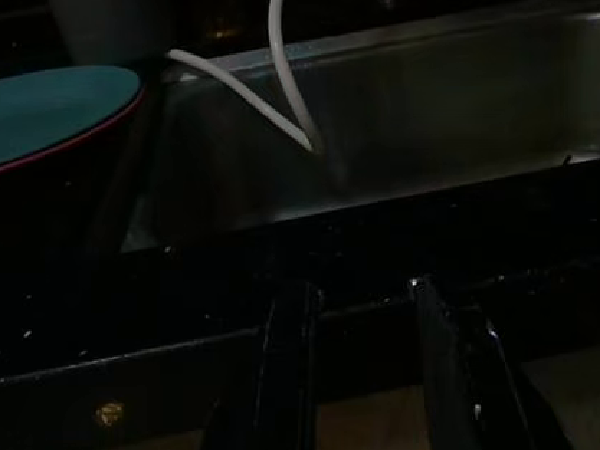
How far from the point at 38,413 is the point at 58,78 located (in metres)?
0.377

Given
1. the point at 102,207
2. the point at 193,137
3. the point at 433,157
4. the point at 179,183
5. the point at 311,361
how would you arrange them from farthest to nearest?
the point at 433,157 → the point at 193,137 → the point at 179,183 → the point at 102,207 → the point at 311,361

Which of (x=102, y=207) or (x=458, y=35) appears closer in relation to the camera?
(x=102, y=207)

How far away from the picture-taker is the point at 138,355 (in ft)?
0.674

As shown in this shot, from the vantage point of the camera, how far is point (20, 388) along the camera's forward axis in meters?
0.207

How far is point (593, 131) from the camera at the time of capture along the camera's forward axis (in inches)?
26.14

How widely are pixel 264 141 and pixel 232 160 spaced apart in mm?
40

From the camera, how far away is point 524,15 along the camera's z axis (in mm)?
628

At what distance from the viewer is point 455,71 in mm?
642

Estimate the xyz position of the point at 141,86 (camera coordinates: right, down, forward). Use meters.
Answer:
(-0.115, -0.101, 0.433)

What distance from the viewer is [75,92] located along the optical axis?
497 mm

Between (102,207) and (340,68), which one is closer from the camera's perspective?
(102,207)

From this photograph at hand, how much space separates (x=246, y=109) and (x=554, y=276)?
0.456m

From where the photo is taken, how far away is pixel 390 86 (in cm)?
64.4

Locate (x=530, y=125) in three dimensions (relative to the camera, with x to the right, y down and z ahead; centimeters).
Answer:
(27.2, -11.7, 67.7)

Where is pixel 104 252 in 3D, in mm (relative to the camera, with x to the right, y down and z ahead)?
(-104, 14, 318)

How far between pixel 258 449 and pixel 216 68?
0.575m

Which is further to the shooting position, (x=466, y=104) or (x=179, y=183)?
(x=466, y=104)

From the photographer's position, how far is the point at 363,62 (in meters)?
0.629

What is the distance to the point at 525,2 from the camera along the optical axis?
0.636 metres

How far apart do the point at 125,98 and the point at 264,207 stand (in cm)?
27.3

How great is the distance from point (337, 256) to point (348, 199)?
466mm

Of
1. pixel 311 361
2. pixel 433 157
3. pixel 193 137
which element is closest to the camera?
pixel 311 361
